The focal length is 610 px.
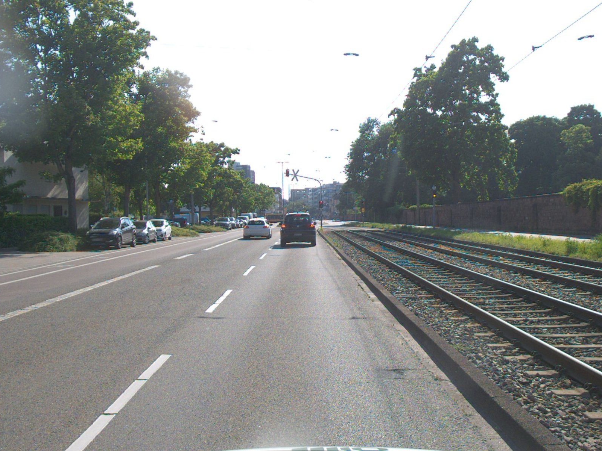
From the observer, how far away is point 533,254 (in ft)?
62.8

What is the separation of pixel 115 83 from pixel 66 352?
3510 cm

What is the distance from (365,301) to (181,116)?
36.8 m

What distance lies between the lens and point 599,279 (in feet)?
43.6

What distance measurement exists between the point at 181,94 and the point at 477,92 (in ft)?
91.4

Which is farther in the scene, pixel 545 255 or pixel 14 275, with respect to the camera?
pixel 545 255

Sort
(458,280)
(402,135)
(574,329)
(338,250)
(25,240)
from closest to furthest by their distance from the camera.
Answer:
(574,329) → (458,280) → (338,250) → (25,240) → (402,135)

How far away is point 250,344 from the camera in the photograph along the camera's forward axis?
7.05 meters

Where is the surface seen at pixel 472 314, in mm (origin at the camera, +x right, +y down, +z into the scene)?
(2529, 1251, 8971)

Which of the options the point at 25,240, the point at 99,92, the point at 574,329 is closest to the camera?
the point at 574,329

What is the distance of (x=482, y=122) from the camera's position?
5236 cm

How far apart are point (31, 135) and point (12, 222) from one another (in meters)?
6.31

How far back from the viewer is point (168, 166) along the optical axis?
177ft

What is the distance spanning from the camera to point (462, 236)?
101 feet

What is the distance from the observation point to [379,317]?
900 centimetres

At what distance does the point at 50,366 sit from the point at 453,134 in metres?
55.7

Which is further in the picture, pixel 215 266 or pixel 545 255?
pixel 545 255

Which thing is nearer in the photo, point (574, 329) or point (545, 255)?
point (574, 329)

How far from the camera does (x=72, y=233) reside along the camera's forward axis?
33.5m

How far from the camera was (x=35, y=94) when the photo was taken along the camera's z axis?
32463 millimetres

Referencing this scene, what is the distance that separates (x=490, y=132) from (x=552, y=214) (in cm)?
2171

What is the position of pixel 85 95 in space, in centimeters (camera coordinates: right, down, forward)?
(-1301, -747, 3680)

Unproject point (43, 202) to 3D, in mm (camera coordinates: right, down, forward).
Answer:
(-20463, -1753, 48609)
